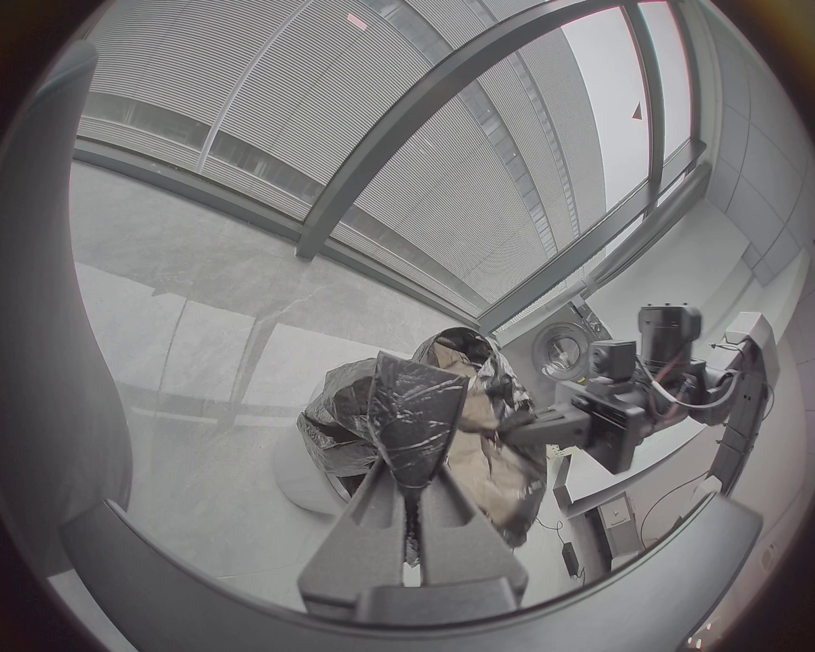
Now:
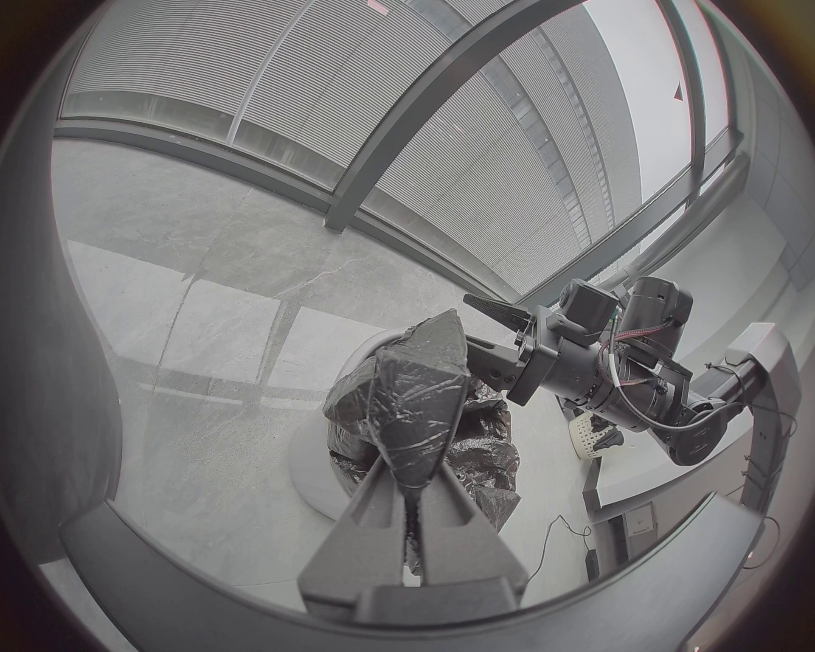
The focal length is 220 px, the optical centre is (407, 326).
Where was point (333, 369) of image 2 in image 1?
[306, 388]
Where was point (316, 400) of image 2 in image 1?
[293, 416]
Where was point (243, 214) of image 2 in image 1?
[221, 247]
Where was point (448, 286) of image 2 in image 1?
[413, 305]
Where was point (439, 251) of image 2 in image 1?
[404, 271]
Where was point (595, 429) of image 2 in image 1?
hidden
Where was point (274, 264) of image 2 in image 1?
[252, 295]
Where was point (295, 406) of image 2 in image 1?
[276, 421]
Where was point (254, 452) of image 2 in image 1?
[244, 460]
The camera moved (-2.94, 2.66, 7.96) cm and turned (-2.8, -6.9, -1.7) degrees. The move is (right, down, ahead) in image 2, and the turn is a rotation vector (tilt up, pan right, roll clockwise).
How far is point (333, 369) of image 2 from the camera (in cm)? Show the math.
In image 1: (306, 388)
Lens distortion: small
Corrected for the turn = (306, 388) rotated by (2.8, 6.9, 1.7) degrees = (336, 372)
Parallax in x = 336 - 333 = 3 px, too small to triangulate
Estimated depth: about 40.7 cm
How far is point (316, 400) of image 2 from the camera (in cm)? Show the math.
In image 1: (293, 416)
Lens distortion: too large to triangulate
Estimated depth: about 35.3 cm
